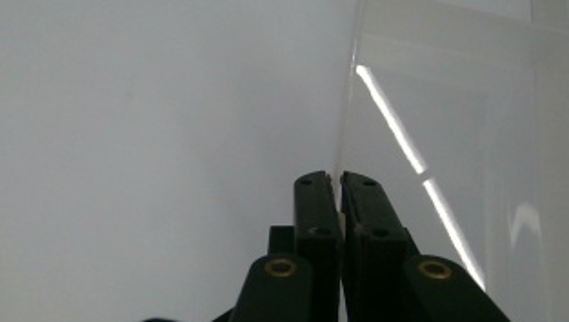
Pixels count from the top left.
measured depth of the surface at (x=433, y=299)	6 centimetres
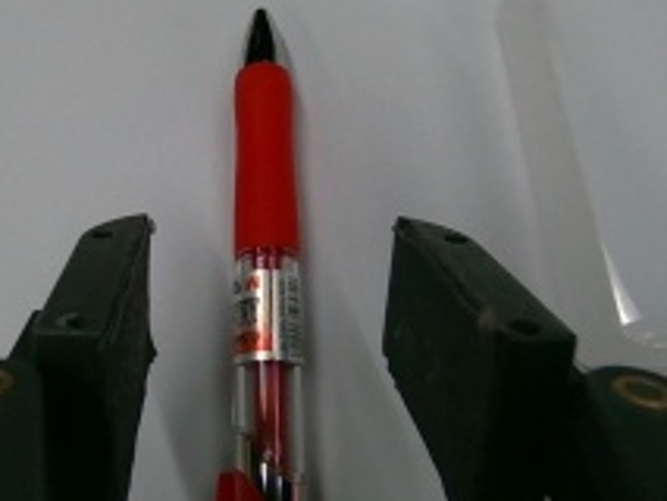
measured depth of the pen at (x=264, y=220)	12 centimetres
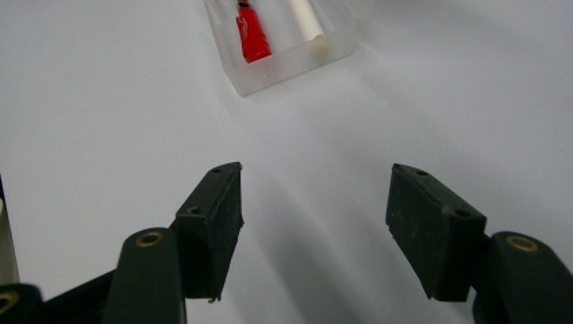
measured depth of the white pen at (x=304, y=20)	17 centimetres
